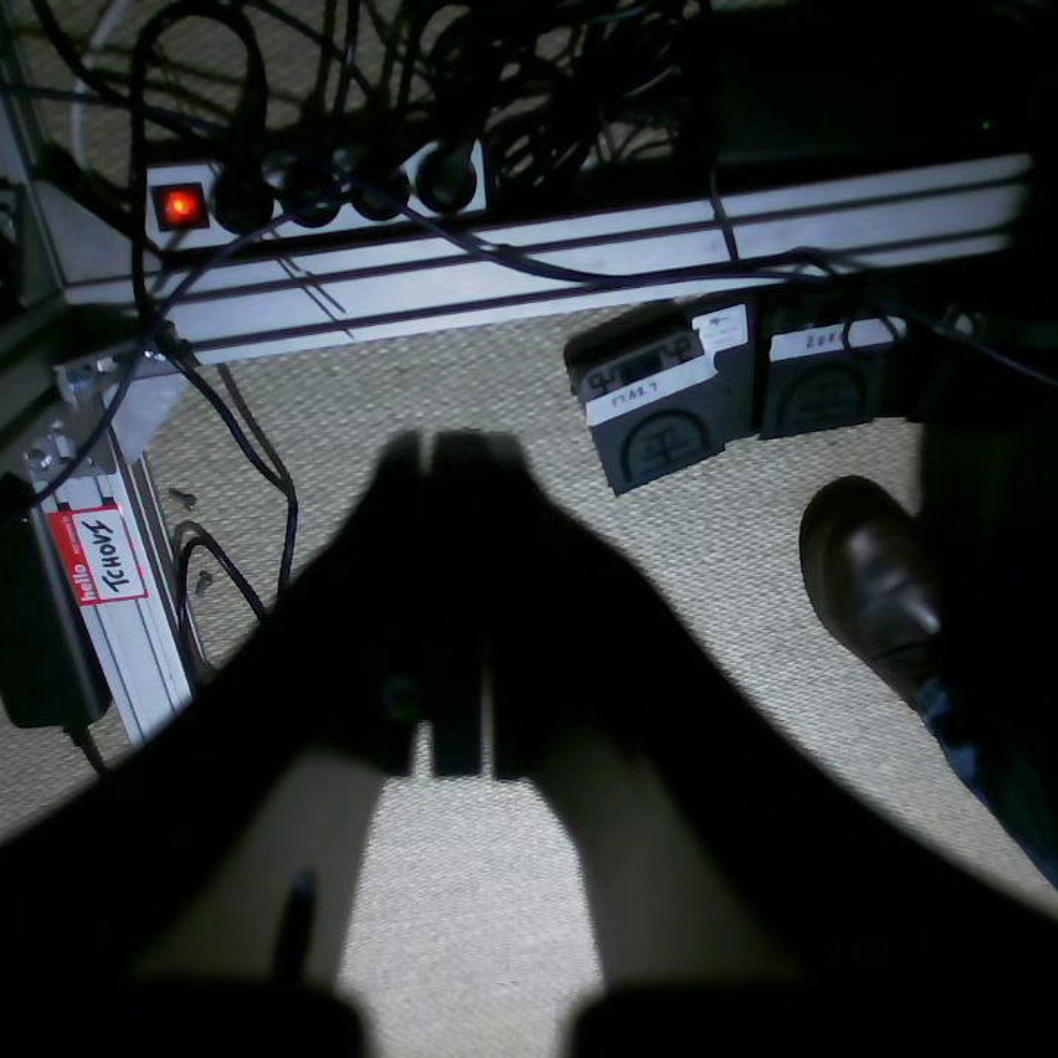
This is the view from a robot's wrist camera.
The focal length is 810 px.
Q: Suppose a sound pulse were emitted from the camera. Which would it hit sooner, the power strip or the brown shoe?
A: The power strip
Q: Seen from the camera, in which direction would pushing the power strip sideways first bring it nearer to the brown shoe: left or right?
A: Right
Q: If the power strip were moved slightly leftward in the frame, would it get farther from the brown shoe in the image?
A: Yes
Q: After mirroring the image top-to-bottom, which would appear higher, the brown shoe or the power strip?
A: The brown shoe
